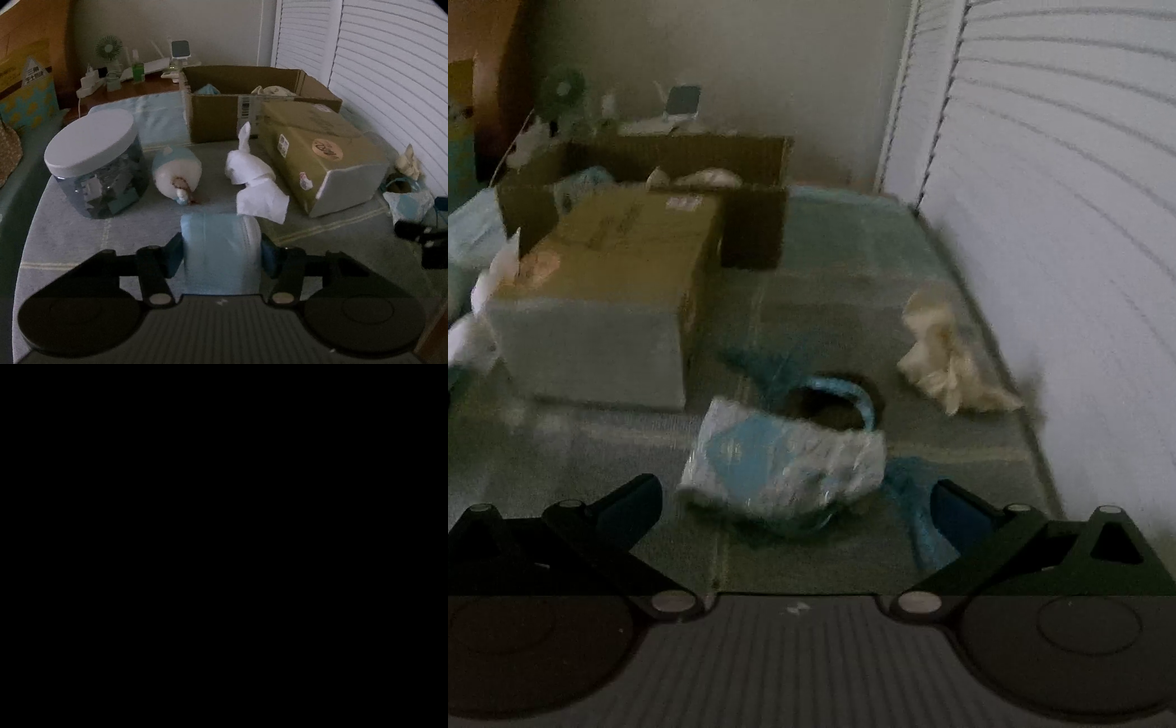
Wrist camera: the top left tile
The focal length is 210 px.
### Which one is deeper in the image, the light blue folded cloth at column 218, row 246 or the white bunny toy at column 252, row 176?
the white bunny toy

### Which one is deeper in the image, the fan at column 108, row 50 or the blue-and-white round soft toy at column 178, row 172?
the fan

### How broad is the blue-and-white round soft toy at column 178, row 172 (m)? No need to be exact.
0.04 meters

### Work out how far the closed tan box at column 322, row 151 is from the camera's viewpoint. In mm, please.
155 millimeters

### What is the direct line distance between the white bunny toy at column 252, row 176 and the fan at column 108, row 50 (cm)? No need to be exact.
70 centimeters

